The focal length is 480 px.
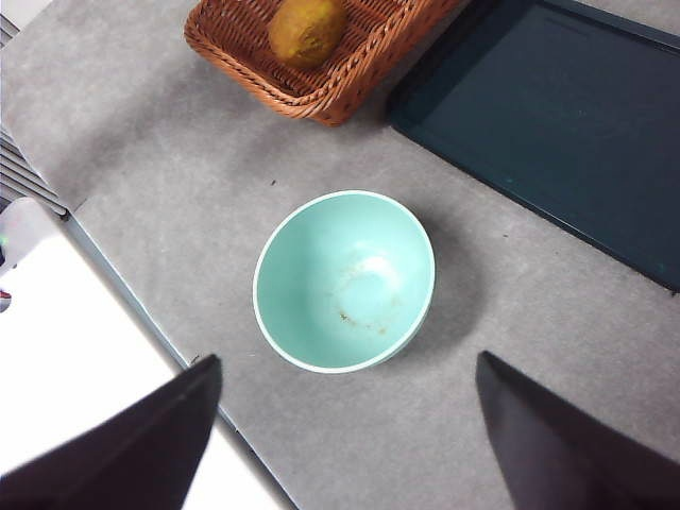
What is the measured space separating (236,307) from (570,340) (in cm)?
24.0

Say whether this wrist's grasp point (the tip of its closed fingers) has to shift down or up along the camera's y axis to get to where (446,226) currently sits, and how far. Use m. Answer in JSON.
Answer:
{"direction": "up", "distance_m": 0.049}

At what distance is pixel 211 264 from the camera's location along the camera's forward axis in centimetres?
40.1

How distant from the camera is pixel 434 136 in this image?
375 mm

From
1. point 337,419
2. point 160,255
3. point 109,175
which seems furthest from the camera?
point 109,175

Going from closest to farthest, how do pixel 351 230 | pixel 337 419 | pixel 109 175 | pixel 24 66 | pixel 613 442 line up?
1. pixel 613 442
2. pixel 337 419
3. pixel 351 230
4. pixel 109 175
5. pixel 24 66

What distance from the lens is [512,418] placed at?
0.327 feet

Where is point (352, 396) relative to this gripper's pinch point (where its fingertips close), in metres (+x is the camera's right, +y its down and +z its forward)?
(0.001, 0.068, 0.202)

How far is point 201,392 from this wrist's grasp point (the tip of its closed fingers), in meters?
0.04

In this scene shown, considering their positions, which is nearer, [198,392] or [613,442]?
[613,442]

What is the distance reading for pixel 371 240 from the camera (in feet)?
1.14

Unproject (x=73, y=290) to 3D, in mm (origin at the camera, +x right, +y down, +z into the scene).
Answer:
(-249, 34, 436)

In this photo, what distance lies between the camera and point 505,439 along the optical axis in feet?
0.34

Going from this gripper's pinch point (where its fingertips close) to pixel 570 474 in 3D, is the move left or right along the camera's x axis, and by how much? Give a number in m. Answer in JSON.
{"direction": "right", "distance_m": 0.036}

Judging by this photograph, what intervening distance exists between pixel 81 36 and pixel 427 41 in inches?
17.26

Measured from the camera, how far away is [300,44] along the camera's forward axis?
39.1cm

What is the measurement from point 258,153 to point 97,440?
371 millimetres

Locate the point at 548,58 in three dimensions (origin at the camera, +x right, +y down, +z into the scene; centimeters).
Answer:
(15.3, -14.9, 36.8)

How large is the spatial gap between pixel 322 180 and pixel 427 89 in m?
0.11

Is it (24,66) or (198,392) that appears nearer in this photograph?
(198,392)

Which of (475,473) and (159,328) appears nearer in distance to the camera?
(475,473)

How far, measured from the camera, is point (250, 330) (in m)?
0.37

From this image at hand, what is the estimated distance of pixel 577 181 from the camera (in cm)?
32.7

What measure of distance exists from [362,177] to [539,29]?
182mm

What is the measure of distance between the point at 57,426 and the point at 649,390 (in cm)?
42.5

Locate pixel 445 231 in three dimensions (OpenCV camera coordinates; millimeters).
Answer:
(71, -16, 348)

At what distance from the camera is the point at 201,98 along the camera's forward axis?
1.573 feet
